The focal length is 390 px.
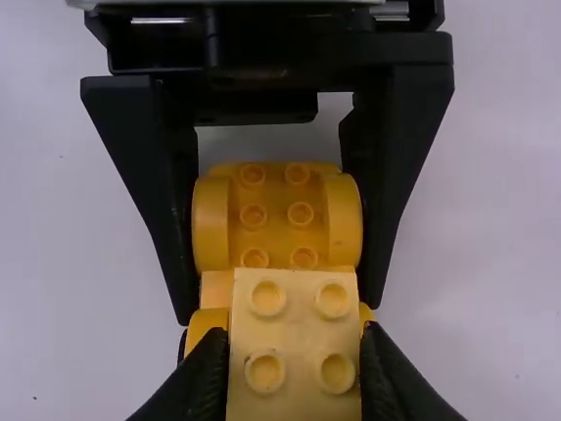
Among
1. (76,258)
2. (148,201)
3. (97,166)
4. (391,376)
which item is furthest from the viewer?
(97,166)

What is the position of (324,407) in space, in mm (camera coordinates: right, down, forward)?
(10, 45, 87)

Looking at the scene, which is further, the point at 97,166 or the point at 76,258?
the point at 97,166

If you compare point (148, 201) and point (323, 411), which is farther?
point (148, 201)

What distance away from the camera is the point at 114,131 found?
10.2 cm

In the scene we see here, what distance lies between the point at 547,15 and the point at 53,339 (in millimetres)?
309

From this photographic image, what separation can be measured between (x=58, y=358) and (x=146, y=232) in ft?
0.18

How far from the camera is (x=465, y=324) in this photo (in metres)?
0.14

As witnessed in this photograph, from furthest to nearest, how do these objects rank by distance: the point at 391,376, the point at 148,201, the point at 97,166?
the point at 97,166 > the point at 148,201 > the point at 391,376

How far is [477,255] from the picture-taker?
15.3cm

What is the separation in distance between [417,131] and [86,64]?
183mm

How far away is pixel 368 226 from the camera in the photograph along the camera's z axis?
0.407ft

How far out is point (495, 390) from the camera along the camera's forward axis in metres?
0.13

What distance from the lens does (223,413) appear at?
0.284 feet

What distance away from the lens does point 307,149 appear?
179 millimetres

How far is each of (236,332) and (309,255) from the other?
4.3 centimetres

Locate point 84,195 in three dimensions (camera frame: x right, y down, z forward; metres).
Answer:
(-0.085, -0.007, 0.167)

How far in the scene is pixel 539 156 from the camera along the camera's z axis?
17.7 cm

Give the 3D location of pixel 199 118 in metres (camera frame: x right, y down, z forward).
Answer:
(-0.029, -0.033, 0.140)

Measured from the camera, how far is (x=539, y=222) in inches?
6.29

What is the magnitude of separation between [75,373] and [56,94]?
13.9 cm

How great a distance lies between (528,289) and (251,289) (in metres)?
0.12

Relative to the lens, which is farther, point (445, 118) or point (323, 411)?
point (445, 118)
